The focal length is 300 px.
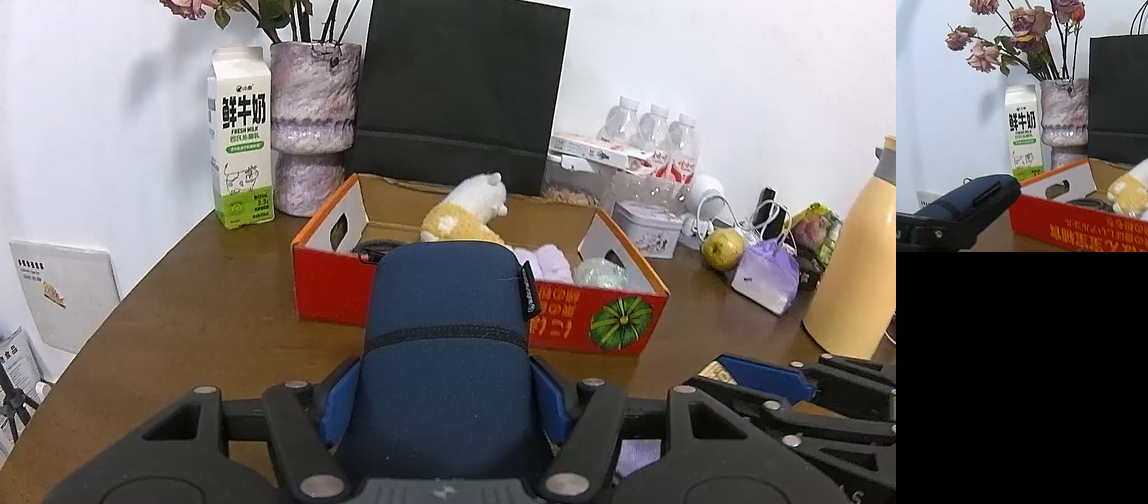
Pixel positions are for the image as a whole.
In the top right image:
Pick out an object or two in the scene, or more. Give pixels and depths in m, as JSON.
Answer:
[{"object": "yellow-and-white plush toy", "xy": [1138, 189], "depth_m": 0.417}, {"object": "box", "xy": [1120, 239], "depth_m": 0.306}]

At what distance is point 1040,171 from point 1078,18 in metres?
0.35

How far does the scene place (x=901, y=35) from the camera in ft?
4.26

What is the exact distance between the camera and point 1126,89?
54.8 cm

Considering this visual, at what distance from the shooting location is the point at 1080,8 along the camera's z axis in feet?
1.57

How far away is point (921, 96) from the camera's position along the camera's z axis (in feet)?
4.01

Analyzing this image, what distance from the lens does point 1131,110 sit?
543mm

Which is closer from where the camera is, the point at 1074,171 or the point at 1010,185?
the point at 1010,185

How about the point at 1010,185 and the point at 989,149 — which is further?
the point at 989,149

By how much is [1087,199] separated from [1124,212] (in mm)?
125

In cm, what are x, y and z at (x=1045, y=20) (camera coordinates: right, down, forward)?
(3.7, -21.2, 56.5)

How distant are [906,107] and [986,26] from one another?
605mm

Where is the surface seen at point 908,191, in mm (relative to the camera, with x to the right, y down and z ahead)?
(-597, 297, 1429)

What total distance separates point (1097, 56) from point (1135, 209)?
32.9 centimetres

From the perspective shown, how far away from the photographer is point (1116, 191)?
17.39 inches

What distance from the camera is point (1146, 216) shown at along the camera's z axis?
1.107 ft

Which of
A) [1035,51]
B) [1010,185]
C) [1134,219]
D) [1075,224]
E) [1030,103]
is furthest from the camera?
[1030,103]

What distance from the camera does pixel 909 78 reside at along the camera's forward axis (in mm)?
1280
